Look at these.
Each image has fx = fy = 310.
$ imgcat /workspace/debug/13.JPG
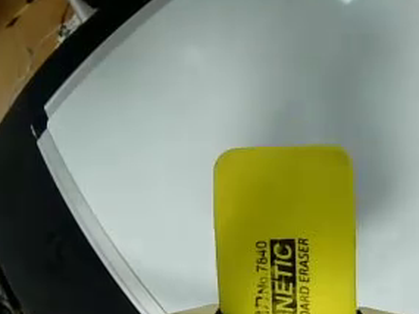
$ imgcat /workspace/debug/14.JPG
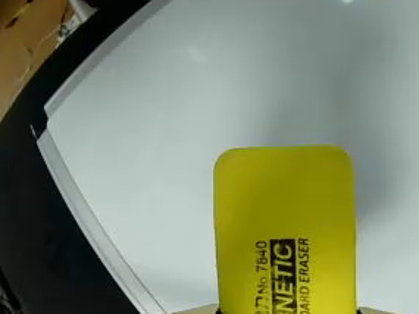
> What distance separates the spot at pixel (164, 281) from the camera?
The spot at pixel (164, 281) has a depth from the camera of 20.1 cm.
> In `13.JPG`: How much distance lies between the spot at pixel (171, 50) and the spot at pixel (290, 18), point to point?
The straight-line distance between the spot at pixel (171, 50) and the spot at pixel (290, 18) is 9.2 cm.
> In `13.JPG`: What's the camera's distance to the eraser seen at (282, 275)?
Relative to the camera, the eraser seen at (282, 275) sits at a depth of 8.7 cm.
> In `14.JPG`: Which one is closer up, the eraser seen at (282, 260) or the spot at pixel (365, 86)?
Between the eraser seen at (282, 260) and the spot at pixel (365, 86), the lens is nearest to the eraser seen at (282, 260).
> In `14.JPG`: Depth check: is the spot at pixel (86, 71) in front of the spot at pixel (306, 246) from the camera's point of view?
No
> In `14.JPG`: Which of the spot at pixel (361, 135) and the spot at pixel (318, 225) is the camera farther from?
Comparing how far the spot at pixel (361, 135) and the spot at pixel (318, 225) are from the camera, the farther is the spot at pixel (361, 135).
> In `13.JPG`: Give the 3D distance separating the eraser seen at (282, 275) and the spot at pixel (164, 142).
In the real scene, the eraser seen at (282, 275) and the spot at pixel (164, 142) are separated by 14.7 cm, point to point.
